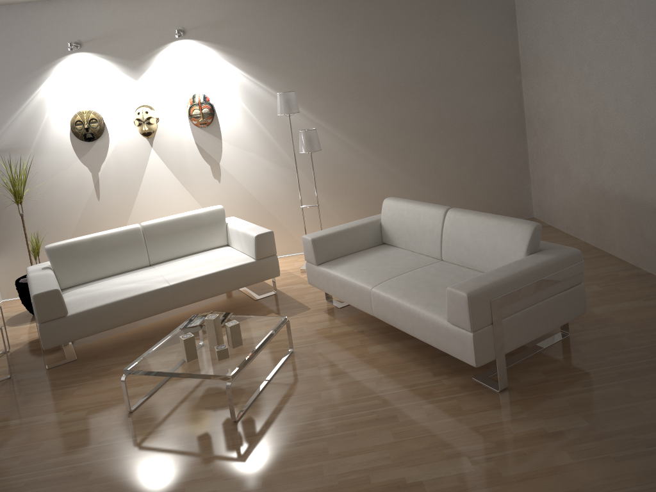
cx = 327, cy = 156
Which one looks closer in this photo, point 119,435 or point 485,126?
point 119,435

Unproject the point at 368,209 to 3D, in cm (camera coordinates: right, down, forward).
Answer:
(41, 55, 580)

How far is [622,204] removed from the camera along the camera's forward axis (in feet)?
14.3

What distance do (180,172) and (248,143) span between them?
0.73m

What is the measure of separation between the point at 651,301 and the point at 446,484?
2.18 m

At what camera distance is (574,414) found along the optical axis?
2644mm

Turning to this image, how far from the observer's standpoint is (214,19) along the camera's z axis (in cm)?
543

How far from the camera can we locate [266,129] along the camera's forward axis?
560cm

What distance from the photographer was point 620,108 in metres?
4.22

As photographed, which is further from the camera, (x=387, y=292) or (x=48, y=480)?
(x=387, y=292)

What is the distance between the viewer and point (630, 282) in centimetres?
402

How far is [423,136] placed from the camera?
5766 millimetres

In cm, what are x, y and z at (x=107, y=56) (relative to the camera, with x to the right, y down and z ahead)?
(-211, -96, 537)

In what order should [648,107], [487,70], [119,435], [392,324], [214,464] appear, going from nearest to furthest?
[214,464] < [119,435] < [392,324] < [648,107] < [487,70]

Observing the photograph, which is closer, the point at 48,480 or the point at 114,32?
the point at 48,480

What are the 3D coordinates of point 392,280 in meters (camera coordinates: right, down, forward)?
(0.41, 0.79, 3.59)

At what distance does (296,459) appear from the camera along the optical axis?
2.59 meters

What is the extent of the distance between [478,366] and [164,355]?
177 centimetres

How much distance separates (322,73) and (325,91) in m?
0.18

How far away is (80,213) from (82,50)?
1.58 meters

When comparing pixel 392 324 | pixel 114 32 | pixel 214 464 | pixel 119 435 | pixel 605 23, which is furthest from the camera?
pixel 114 32

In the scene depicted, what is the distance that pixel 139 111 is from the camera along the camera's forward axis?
17.6 ft

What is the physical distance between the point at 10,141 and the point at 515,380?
16.0ft
